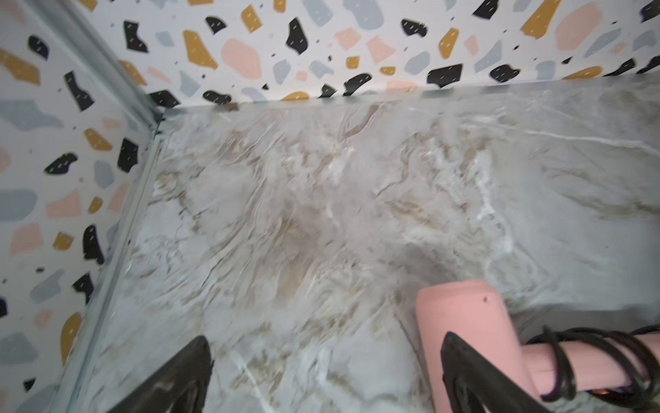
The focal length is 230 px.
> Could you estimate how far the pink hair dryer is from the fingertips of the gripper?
Around 24.7 cm.
